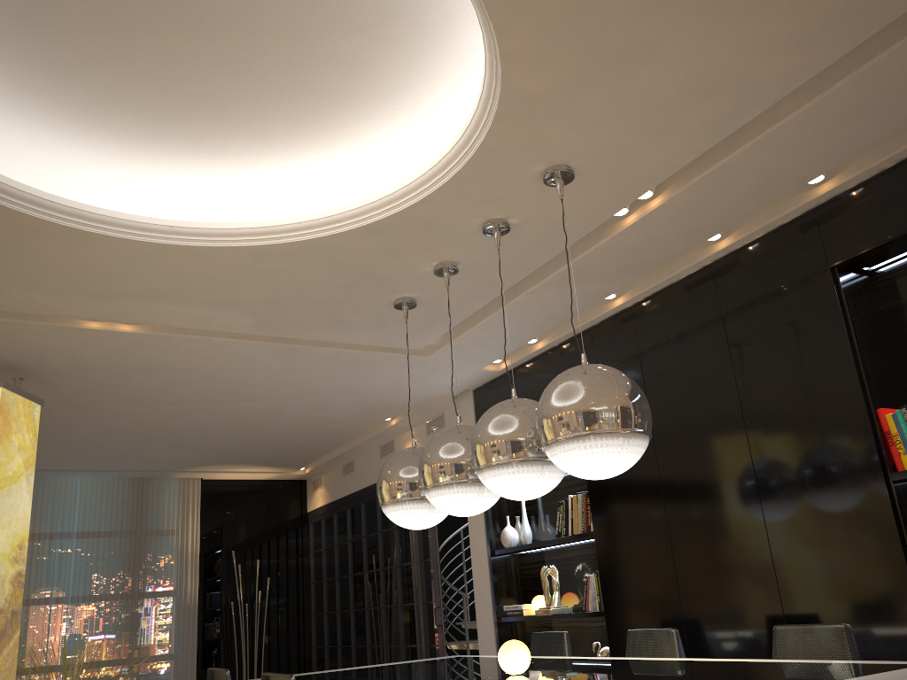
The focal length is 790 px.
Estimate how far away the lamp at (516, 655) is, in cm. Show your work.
Edges: (514, 639), (514, 675)
True span ≈ 13.7 cm
Apparent span = 675 - 639 = 36 px
Depth = focal length · true span / apparent span = 790 · 13.7 / 36 = 300.6 cm
